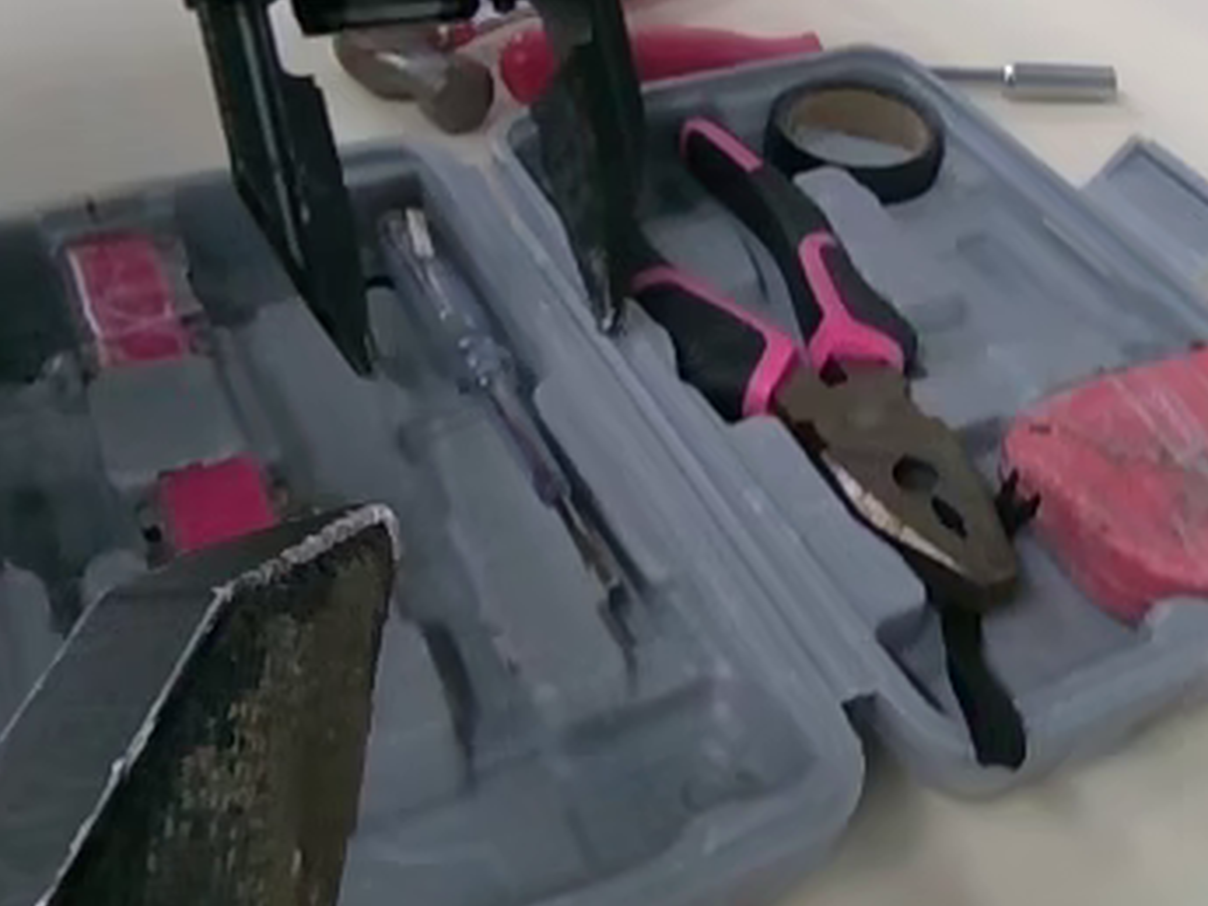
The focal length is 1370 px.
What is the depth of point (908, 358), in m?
0.278
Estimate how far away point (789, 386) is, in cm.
26.6
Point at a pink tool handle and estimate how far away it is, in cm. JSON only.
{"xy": [670, 54], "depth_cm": 35.8}
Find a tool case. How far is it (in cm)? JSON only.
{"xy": [589, 788], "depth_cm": 21.1}
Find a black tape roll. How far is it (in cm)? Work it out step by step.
Position in the image: (863, 131)
Opposite edges: (771, 110), (943, 160)
Size in pixels = √((943 − 771)² + (160 − 110)²) = 179 px
True size ≈ 4.4 cm
Depth = focal length × true size ÷ size in pixels = 1370 × 4.4 ÷ 179 = 33.7 cm
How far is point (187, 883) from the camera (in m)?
0.066
